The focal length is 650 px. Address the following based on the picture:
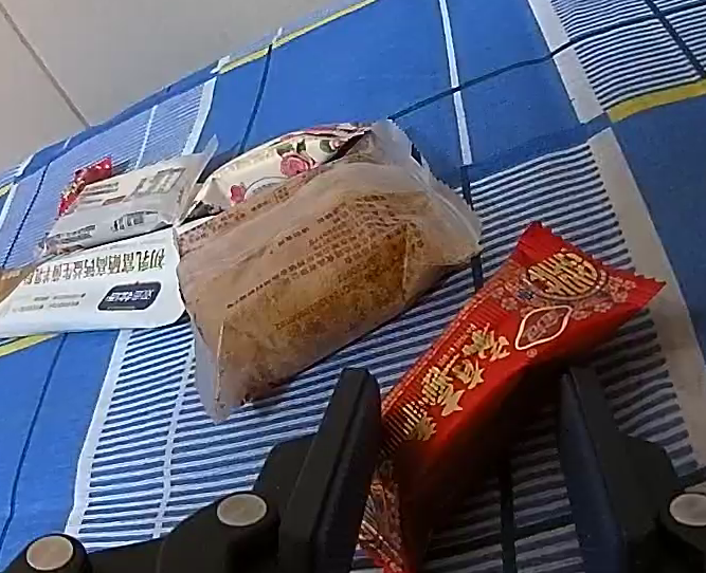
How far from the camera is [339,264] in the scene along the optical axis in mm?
160

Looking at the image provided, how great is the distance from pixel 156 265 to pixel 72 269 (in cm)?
5.6

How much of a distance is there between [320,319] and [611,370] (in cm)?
7.1

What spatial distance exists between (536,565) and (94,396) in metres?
0.160

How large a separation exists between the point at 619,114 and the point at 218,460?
5.80 inches

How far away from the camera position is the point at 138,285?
229 millimetres

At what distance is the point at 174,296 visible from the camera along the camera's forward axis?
0.216m

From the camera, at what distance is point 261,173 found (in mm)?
220

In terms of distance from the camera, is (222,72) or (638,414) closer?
(638,414)

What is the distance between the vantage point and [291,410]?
0.163 m

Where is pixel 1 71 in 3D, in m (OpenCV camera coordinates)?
(-0.267, -0.146, 0.412)

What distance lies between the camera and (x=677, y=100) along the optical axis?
16.2cm

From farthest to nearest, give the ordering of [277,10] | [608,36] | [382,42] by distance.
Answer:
[277,10] > [382,42] > [608,36]

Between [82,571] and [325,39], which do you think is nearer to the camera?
[82,571]

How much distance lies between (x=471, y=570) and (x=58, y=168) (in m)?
0.359

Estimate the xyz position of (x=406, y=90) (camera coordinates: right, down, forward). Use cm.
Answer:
(1.9, -7.4, 23.7)

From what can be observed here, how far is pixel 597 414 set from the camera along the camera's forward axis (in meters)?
0.102

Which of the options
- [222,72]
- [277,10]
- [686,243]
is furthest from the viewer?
[277,10]

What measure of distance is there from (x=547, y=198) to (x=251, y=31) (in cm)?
29.1

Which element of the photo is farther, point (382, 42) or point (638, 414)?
point (382, 42)

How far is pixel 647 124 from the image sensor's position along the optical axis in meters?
0.163

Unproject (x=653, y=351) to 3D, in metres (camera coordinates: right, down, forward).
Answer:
(0.061, 0.015, 0.123)

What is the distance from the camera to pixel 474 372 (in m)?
0.122
